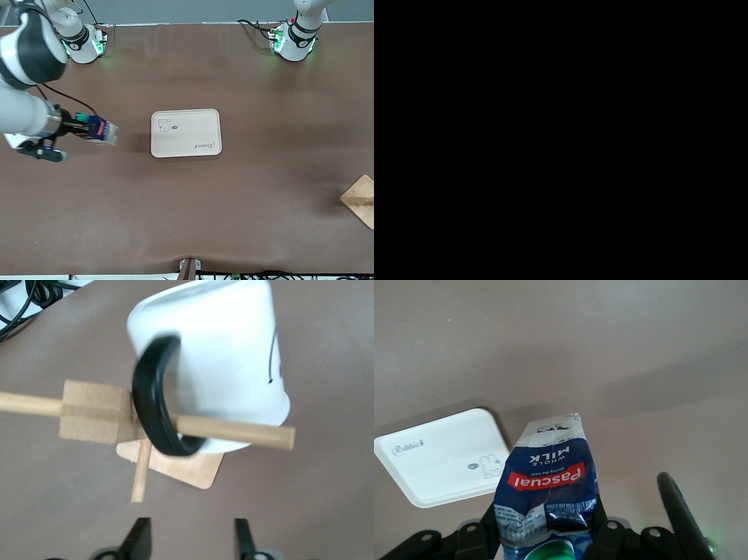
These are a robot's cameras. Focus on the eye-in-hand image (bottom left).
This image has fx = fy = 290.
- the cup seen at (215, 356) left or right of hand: right
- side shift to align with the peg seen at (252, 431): right 1in
